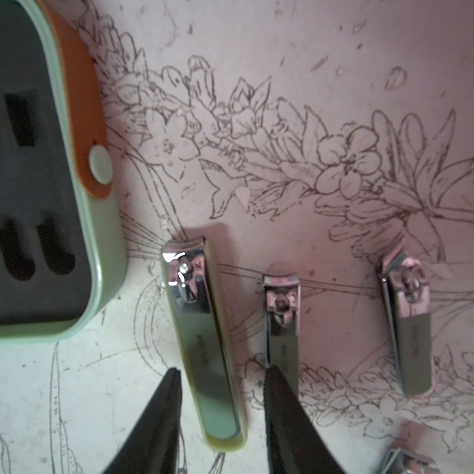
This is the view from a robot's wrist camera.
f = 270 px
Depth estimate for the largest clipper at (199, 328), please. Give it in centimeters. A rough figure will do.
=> The largest clipper at (199, 328) sits about 9 cm away.
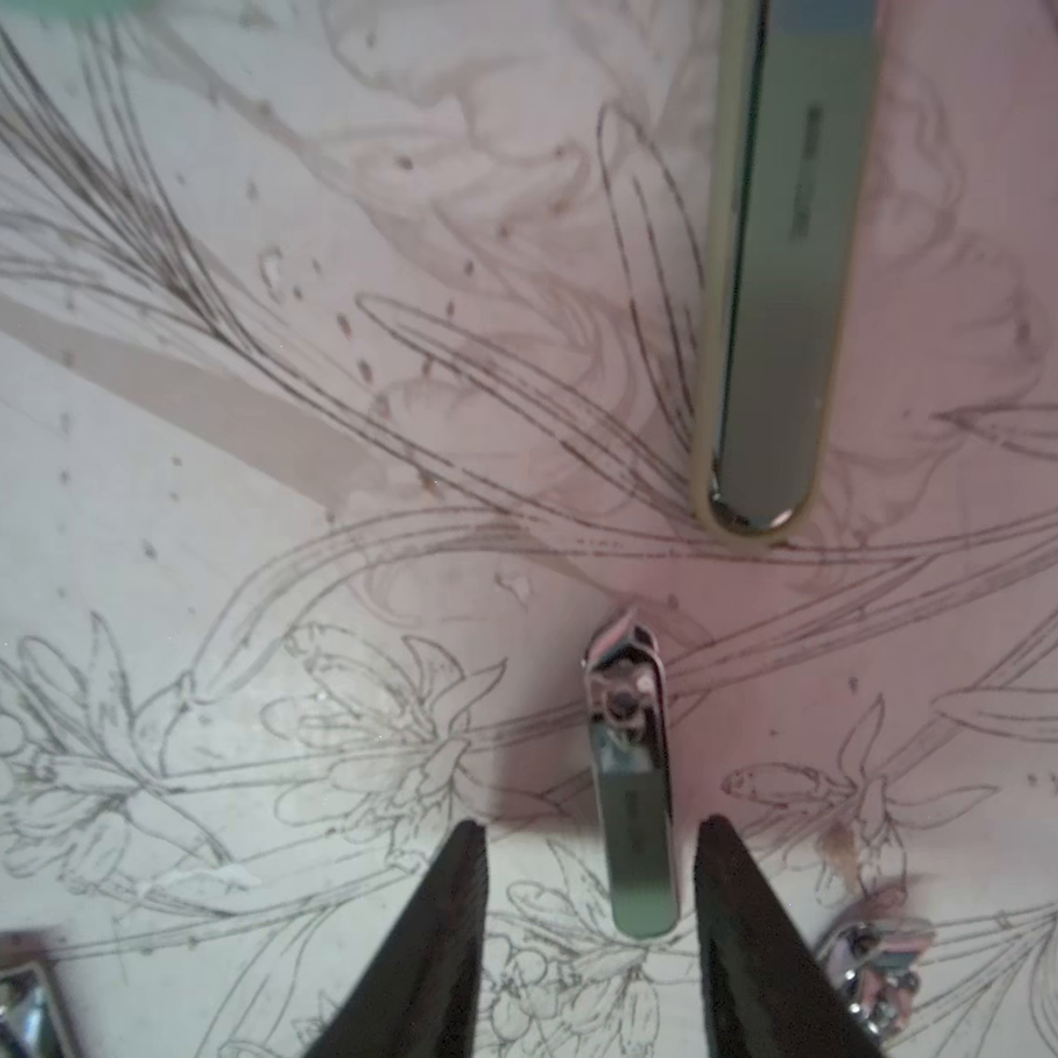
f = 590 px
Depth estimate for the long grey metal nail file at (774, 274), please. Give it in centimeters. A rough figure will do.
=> The long grey metal nail file at (774, 274) sits about 8 cm away.
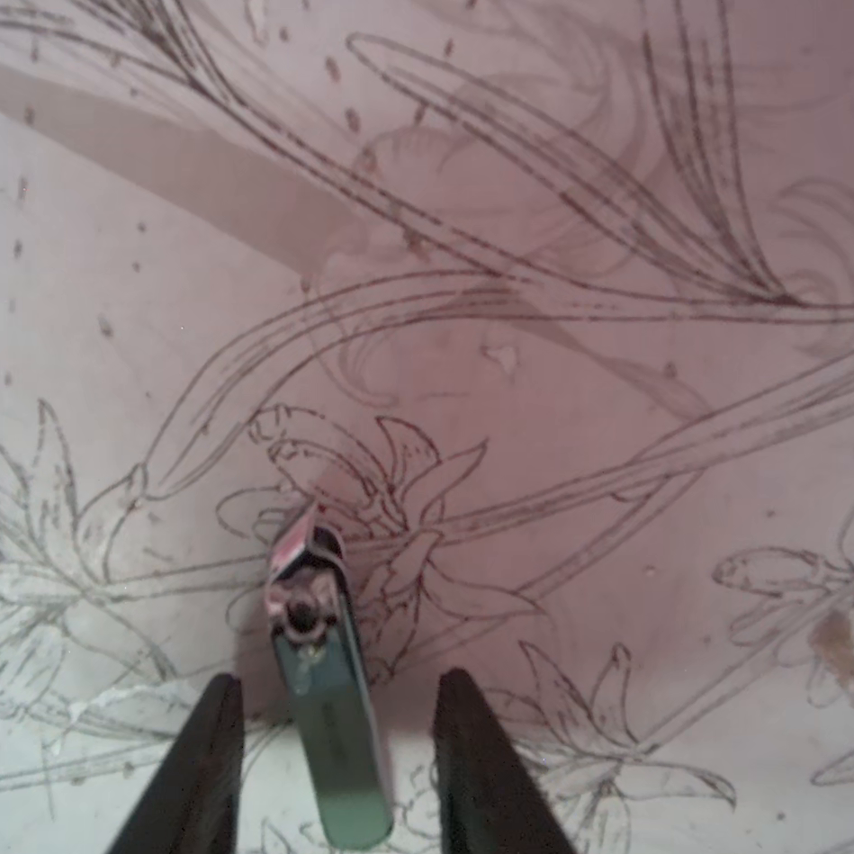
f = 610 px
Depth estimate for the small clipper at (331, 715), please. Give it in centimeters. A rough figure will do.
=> The small clipper at (331, 715) sits about 9 cm away.
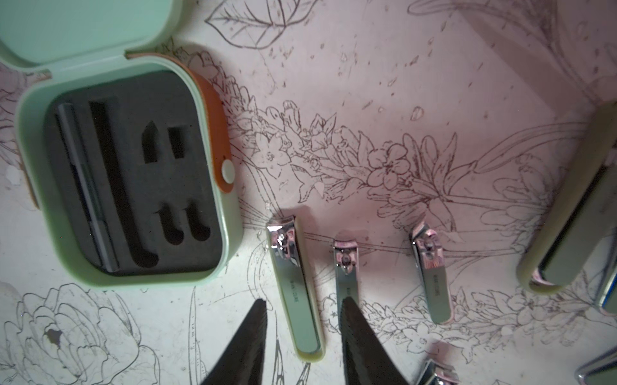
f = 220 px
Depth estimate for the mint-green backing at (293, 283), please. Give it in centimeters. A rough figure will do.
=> The mint-green backing at (293, 283) sits about 12 cm away.
